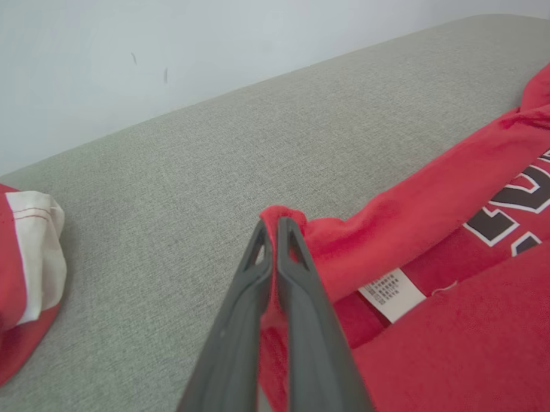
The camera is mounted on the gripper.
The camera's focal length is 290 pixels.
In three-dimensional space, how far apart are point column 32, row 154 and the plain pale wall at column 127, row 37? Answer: 8.2in
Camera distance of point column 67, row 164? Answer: Its depth is about 10.7in.
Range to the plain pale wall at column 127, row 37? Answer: Close to 15.3in.
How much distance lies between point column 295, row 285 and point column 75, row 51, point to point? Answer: Straight line: 17.6in.
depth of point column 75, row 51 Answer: About 14.4in from the camera.
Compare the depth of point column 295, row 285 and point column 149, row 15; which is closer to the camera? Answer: Pretty sure it's point column 295, row 285.
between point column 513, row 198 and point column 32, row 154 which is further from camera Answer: Point column 32, row 154 is the farther one.
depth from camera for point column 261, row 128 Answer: 10.4in or so.
